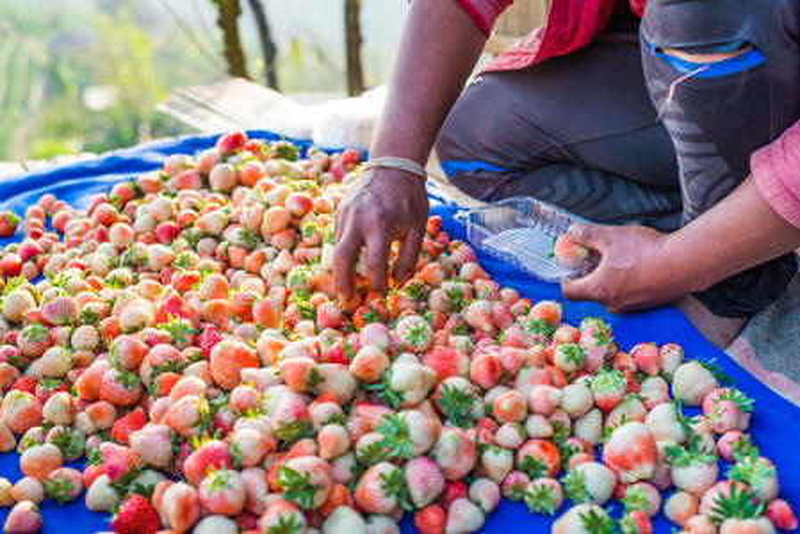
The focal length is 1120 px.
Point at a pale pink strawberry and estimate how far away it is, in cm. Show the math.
Pixel: (631, 453)
Edges: (629, 422), (633, 481)
Span in the image = √((633 − 629)² + (481 − 422)²) = 59 px
True span ≈ 4.3 cm
Distance = focal length × true span / span in the image = 1120 × 4.3 / 59 = 81.6 cm
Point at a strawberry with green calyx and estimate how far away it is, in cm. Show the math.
Pixel: (693, 467)
Edges: (690, 436), (701, 497)
Span in the image = √((701 − 690)² + (497 − 436)²) = 62 px
True span ≈ 4.5 cm
Distance = focal length × true span / span in the image = 1120 × 4.5 / 62 = 81.3 cm
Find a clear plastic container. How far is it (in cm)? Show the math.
Pixel: (524, 235)
Edges: (458, 212), (597, 262)
Span in the image = √((597 − 458)² + (262 − 212)²) = 148 px
True span ≈ 15.6 cm
Distance = focal length × true span / span in the image = 1120 × 15.6 / 148 = 118.1 cm
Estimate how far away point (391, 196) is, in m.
0.98
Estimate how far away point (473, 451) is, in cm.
82.1
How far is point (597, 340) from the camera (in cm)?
94.0
